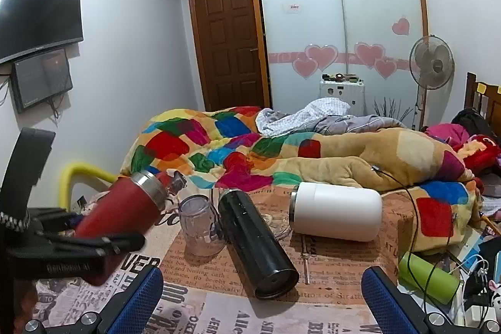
[request] Which wording, farther from or closer to, turns 'the red cup at (x=122, y=209) is ___ the lens than the black cup at (x=256, y=244)' into a correct statement?
[reply] Closer to.
[request] Suppose you list the objects from nearest to farthest relative to the camera. Is the red cup at (x=122, y=209) listed earlier than the green bottle at (x=428, y=279)?
[reply] Yes.
[request] If the white cup at (x=336, y=213) slid into the red cup at (x=122, y=209), which way would the red cup at (x=122, y=209) get knocked from the camera's view, right or left?
[reply] Left.
[request] Is the red cup at (x=122, y=209)'s center x pixel coordinate less than the white cup at (x=336, y=213)'s?
[reply] Yes.
[request] Which would survive longer if the image were gradually cropped from the left: the green bottle at (x=428, y=279) or the black cup at (x=256, y=244)?
[reply] The green bottle.
[request] Which way should the green bottle at (x=428, y=279) slide to reach the nearer side edge of the photo, right or left?
[reply] Right.
